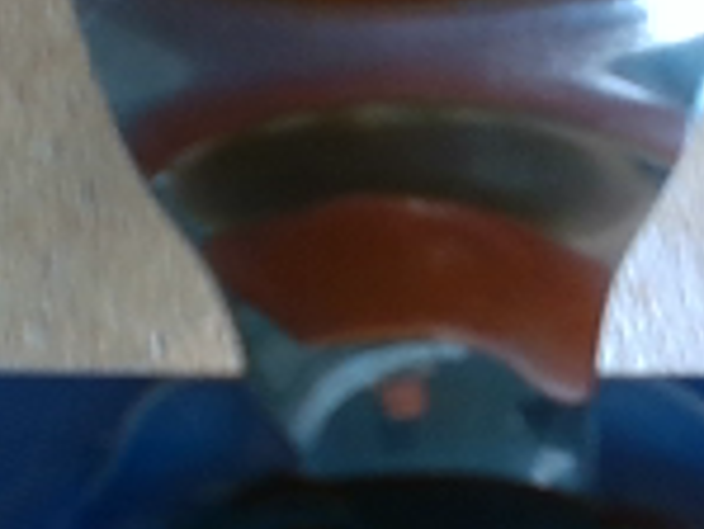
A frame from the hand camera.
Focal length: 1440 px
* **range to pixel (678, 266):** 274 millimeters
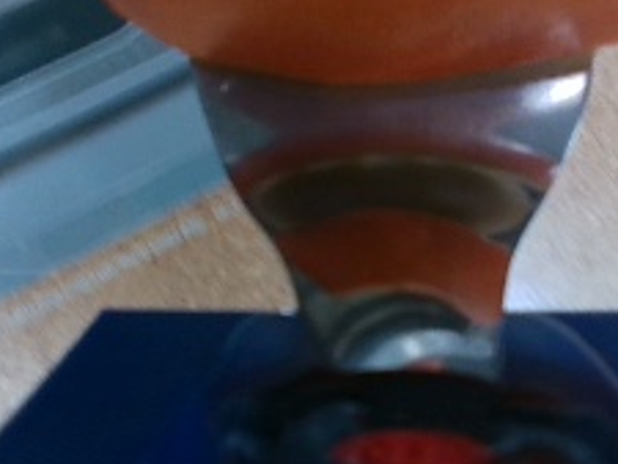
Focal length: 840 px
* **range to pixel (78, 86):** 173 millimeters
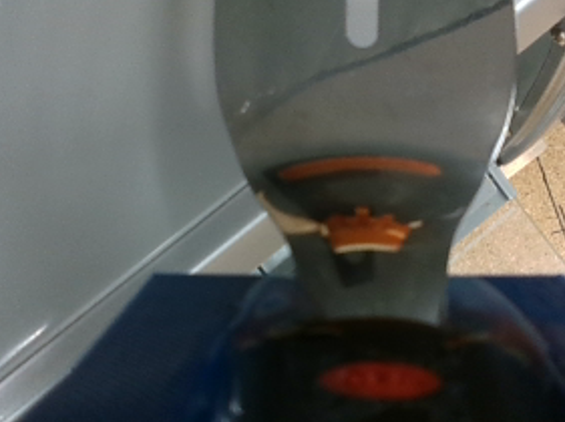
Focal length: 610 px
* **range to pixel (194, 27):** 157 millimeters
